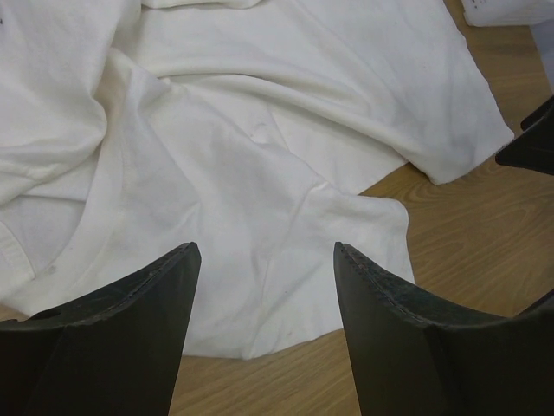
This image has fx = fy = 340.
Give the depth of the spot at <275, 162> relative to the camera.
28.8 cm
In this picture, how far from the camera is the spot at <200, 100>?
28.9 cm
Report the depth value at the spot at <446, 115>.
43.5 cm
